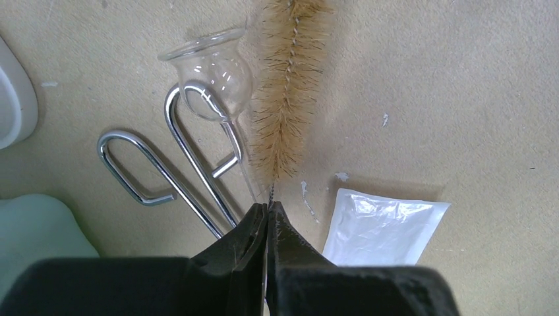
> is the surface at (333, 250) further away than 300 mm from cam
No.
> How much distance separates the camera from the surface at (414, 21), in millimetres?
115 mm or so.
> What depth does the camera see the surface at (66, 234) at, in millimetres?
164 mm or so.
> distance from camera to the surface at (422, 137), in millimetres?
139 mm from the camera.
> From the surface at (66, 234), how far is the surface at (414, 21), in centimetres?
Approximately 21.3 cm.
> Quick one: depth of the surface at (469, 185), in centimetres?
It's 15.0 cm away.
